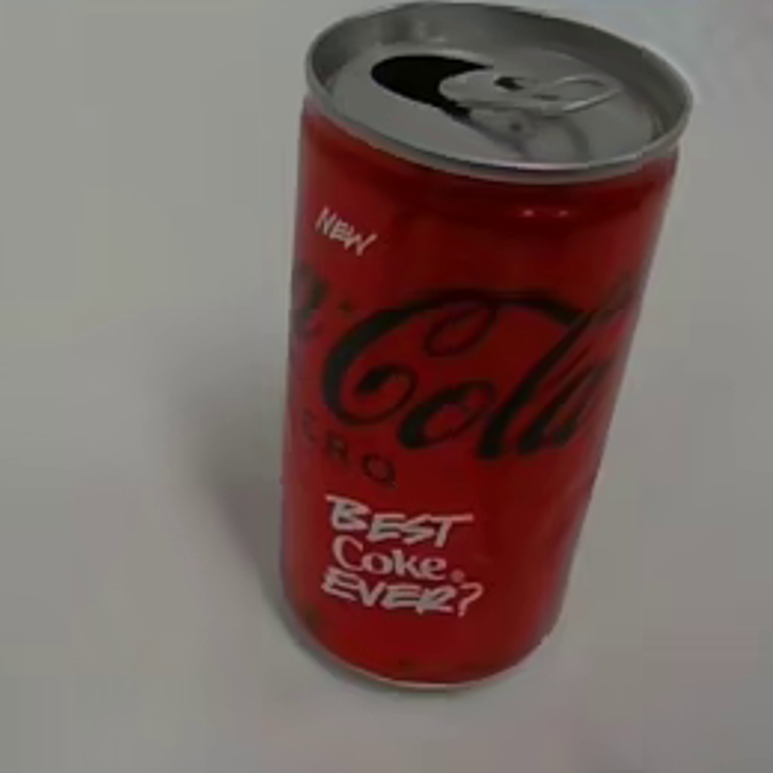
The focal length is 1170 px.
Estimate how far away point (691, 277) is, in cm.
30.4
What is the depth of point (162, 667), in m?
0.188
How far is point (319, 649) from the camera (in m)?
0.195
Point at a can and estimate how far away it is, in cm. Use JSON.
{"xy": [477, 245], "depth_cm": 14.6}
